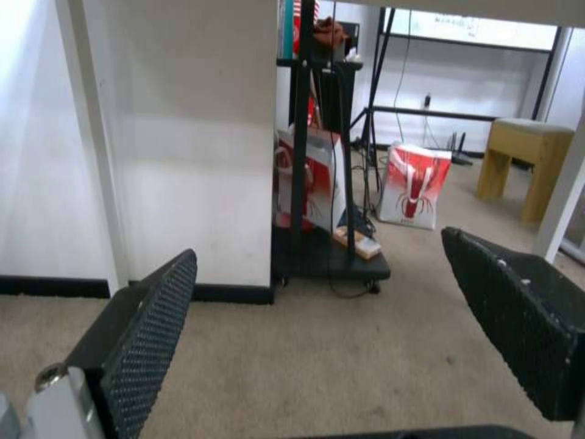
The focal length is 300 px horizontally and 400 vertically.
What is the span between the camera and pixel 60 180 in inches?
31.88

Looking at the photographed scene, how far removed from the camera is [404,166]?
143.7cm

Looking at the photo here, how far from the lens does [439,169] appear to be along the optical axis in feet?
4.655

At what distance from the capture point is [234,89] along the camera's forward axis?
2.498 ft

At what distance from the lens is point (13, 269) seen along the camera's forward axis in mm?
881

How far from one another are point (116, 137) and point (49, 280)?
427 millimetres

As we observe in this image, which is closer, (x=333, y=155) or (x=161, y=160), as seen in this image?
(x=161, y=160)

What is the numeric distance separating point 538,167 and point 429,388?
56.60 inches

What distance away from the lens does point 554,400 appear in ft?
0.228

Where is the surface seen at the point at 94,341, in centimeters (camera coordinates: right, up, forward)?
(-4.9, -2.2, 7.3)

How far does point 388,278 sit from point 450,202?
1.105 metres

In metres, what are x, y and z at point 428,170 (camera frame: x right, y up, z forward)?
(0.647, 0.198, 1.421)

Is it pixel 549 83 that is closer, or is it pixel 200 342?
pixel 200 342

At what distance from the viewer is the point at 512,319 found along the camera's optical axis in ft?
0.268

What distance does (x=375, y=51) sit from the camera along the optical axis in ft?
7.784

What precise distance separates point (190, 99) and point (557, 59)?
320.5 centimetres

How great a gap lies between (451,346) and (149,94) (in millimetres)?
996

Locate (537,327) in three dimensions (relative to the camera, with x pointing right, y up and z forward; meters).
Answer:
(0.060, -0.019, 0.073)

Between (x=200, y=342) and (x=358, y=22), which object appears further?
(x=358, y=22)

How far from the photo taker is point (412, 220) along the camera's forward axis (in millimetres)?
1503

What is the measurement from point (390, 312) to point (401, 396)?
277 mm

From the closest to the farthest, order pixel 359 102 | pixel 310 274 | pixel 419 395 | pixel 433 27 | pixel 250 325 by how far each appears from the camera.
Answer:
pixel 419 395
pixel 250 325
pixel 310 274
pixel 433 27
pixel 359 102

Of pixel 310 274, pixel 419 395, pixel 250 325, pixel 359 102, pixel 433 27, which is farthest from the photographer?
pixel 359 102
